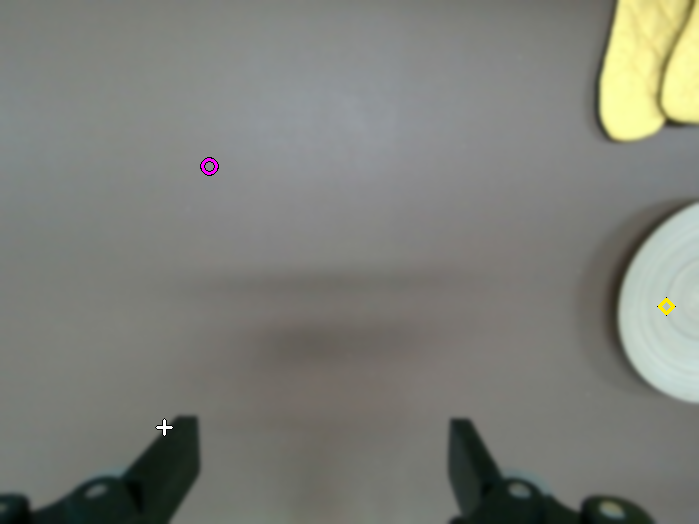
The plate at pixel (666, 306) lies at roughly 22.7 inches from the camera.
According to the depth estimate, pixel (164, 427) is 24.0 inches from the camera.
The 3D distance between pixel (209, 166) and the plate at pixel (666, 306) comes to 25.4 inches.
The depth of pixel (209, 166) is 21.5 inches.
